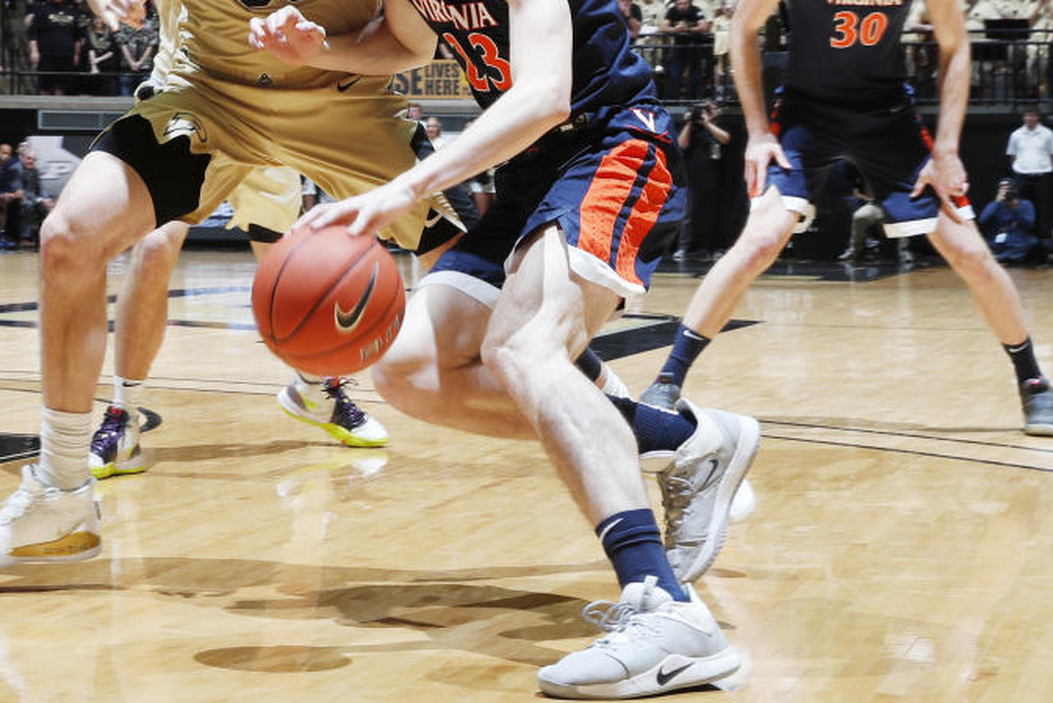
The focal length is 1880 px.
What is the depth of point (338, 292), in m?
3.270
